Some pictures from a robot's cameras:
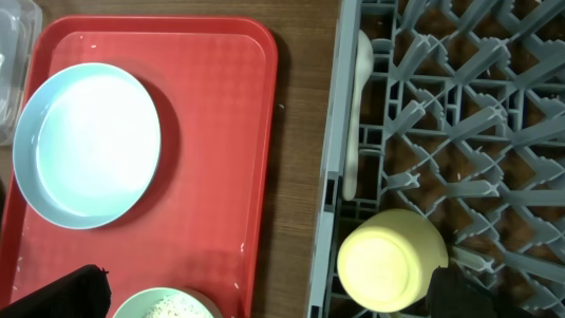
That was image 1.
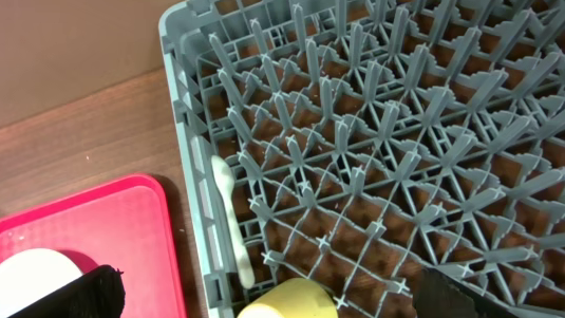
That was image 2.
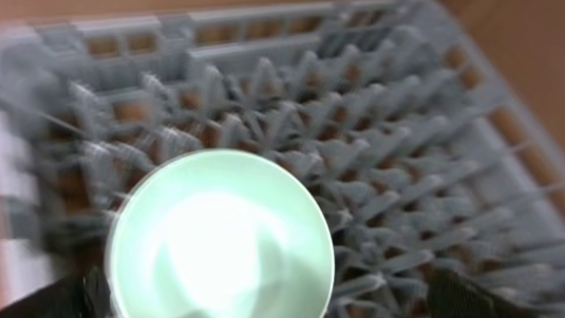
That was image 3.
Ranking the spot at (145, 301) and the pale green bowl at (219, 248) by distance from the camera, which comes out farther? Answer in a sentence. Between the pale green bowl at (219, 248) and the spot at (145, 301), the one that lies farther from the camera is the pale green bowl at (219, 248).
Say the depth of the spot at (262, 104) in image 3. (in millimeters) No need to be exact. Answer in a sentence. The spot at (262, 104) in image 3 lies at roughly 388 mm from the camera.
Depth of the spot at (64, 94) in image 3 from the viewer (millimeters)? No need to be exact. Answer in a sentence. Relative to the camera, the spot at (64, 94) in image 3 sits at a depth of 307 mm.
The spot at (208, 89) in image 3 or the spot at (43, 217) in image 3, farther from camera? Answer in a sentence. Of the spot at (208, 89) in image 3 and the spot at (43, 217) in image 3, the more remote from the camera is the spot at (208, 89) in image 3.
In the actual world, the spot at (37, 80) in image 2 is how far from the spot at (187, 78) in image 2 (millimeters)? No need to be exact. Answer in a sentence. The spot at (37, 80) in image 2 and the spot at (187, 78) in image 2 sit about 229 mm from each other.
